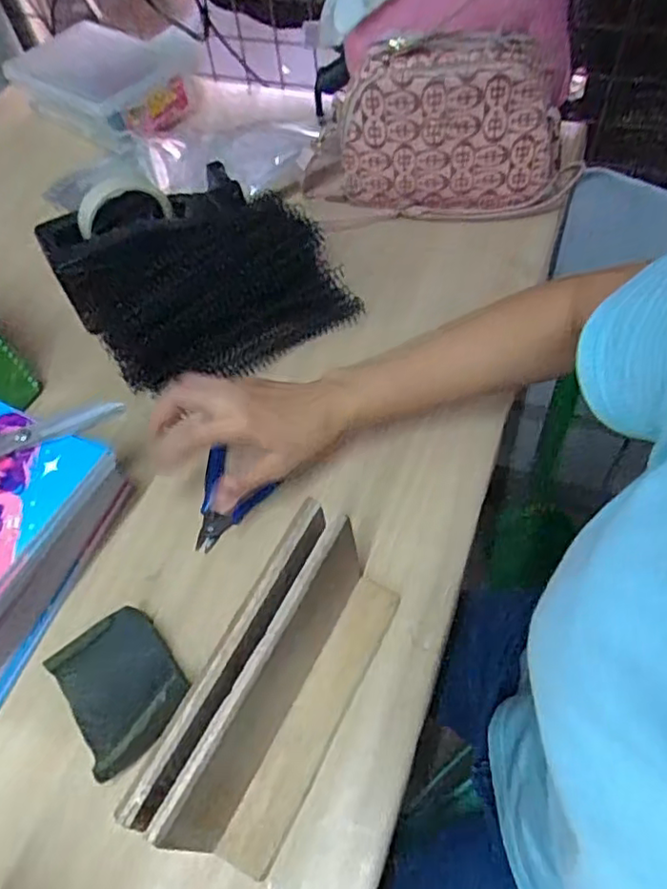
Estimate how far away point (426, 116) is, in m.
0.619
